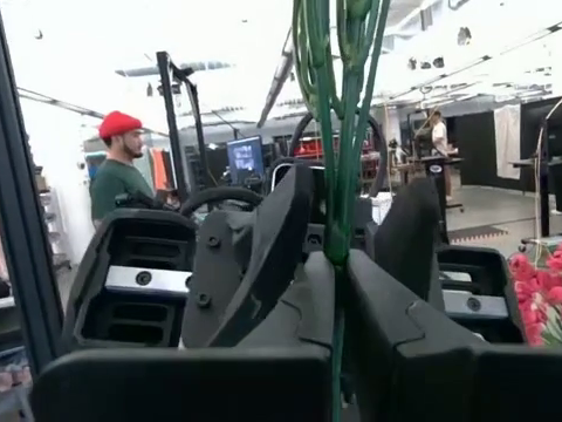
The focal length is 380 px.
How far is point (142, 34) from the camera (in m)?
4.372
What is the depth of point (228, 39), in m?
4.526
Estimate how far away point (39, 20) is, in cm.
406.2
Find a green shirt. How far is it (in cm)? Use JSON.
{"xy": [118, 179], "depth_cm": 192.3}
